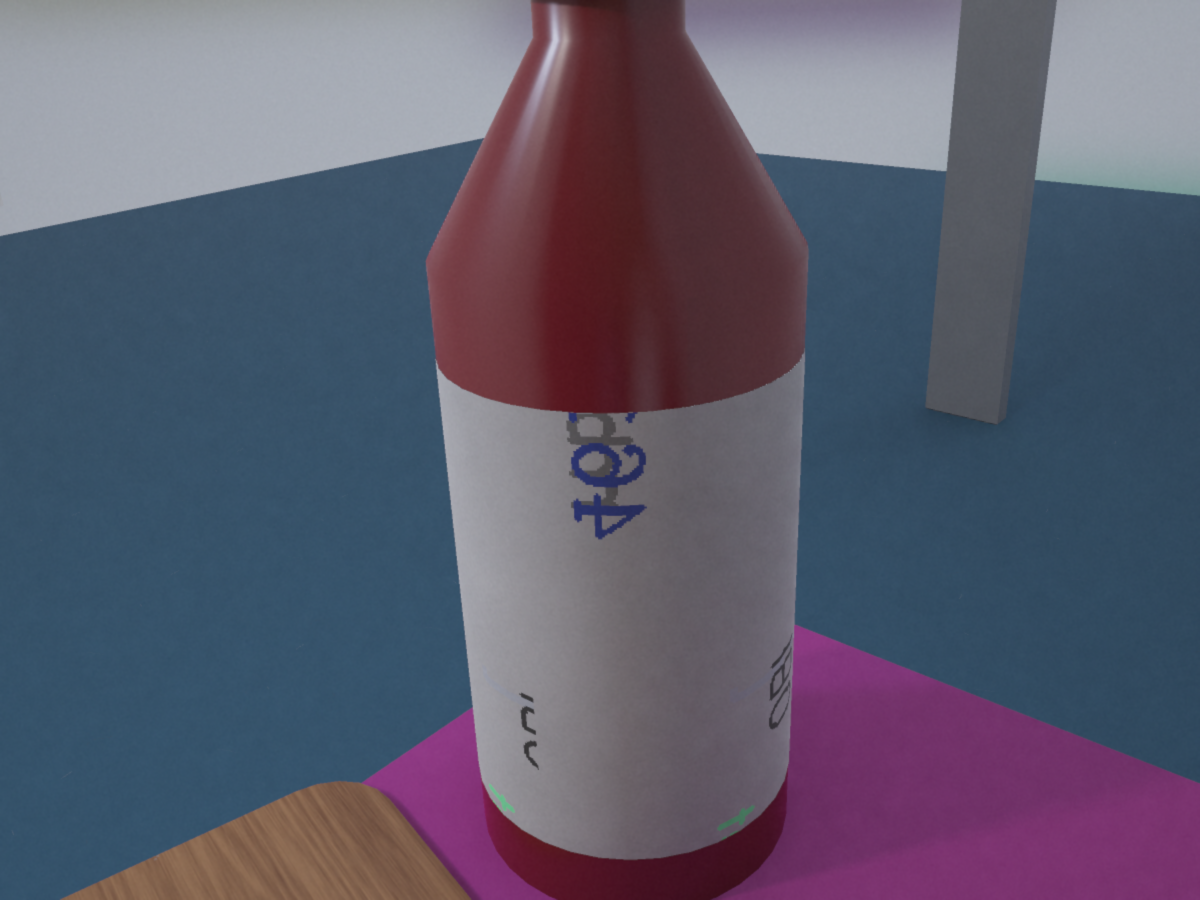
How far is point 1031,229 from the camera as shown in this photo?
354.7 centimetres

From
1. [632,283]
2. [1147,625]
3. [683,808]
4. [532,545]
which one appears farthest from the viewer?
[1147,625]

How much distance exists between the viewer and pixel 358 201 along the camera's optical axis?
437.4cm

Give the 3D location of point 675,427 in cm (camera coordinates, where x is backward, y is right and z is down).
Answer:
(-18.1, 1.2, -0.4)

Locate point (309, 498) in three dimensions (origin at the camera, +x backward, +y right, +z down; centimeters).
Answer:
(-198.6, -52.3, 8.7)

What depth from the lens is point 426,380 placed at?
251.1cm

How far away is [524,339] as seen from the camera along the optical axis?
0.18m

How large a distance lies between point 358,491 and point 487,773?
1818 mm

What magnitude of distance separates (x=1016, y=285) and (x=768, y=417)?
79.66 inches

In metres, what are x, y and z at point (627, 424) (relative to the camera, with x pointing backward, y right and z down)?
(-0.180, 0.004, -0.004)

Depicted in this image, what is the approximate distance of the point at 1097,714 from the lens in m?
1.36

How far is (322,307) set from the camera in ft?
10.06

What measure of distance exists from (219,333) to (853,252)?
1.86m

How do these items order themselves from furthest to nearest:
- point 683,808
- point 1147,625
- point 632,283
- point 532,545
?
point 1147,625
point 683,808
point 532,545
point 632,283

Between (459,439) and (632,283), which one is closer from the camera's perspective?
(632,283)

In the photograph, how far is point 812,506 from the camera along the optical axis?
1882 mm

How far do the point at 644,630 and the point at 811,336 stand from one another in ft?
8.38

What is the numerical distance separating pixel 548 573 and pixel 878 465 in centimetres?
189.5

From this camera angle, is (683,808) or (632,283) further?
(683,808)

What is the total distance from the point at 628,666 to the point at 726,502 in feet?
0.12

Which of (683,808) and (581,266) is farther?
(683,808)

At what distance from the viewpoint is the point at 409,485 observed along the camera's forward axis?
2019 millimetres

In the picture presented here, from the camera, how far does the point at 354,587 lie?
170.0 centimetres
